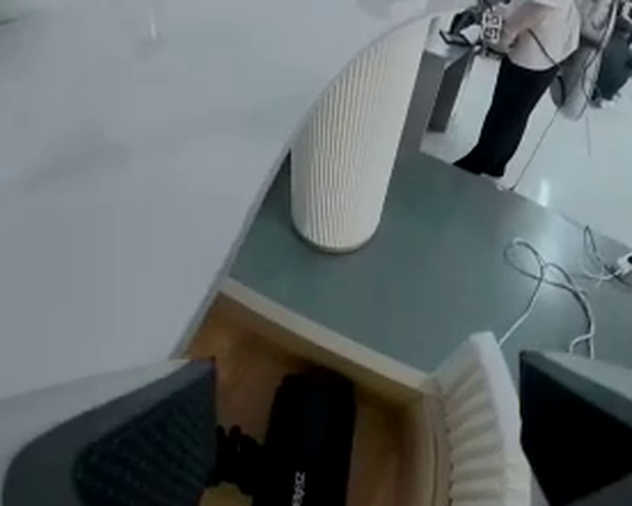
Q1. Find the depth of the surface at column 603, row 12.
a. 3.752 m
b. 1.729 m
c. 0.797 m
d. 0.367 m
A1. c.

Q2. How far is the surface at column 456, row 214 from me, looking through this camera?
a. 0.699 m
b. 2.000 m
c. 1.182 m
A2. c.

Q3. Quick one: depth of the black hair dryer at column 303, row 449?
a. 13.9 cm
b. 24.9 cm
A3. b.

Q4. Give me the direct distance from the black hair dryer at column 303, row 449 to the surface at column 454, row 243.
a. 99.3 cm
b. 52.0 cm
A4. a.

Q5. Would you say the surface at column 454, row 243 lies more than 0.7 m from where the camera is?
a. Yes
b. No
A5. a.

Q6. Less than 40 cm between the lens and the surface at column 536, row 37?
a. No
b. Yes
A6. a.

